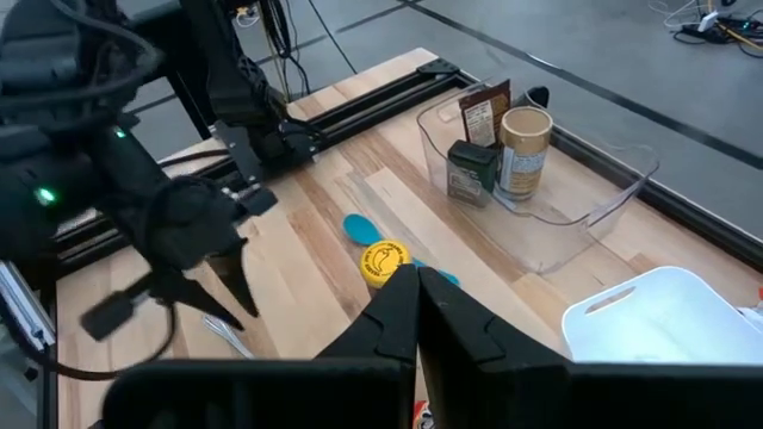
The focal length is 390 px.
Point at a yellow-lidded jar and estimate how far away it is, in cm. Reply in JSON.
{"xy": [385, 255], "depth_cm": 36.9}
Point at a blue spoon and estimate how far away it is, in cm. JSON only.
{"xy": [361, 230], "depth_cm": 52.6}
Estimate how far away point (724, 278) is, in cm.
42.4
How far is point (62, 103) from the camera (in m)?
0.258
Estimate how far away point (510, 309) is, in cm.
43.4
